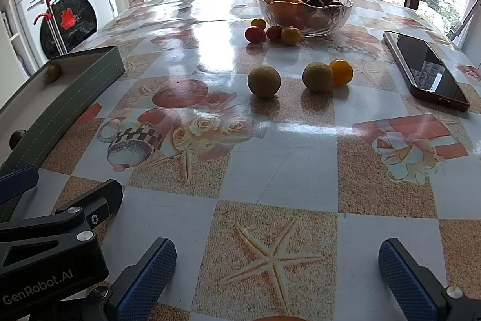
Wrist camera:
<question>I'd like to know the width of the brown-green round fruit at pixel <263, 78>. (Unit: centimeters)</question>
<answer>about 2.5 centimeters</answer>
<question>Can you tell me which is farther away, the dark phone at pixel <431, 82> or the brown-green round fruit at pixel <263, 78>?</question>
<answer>the dark phone</answer>
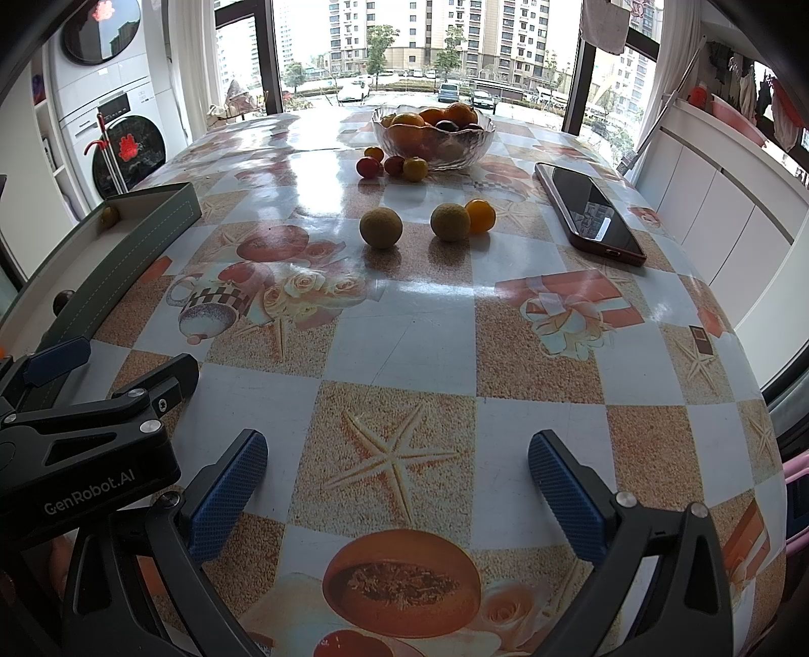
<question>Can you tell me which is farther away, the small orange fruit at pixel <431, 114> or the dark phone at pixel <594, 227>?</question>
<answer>the small orange fruit</answer>
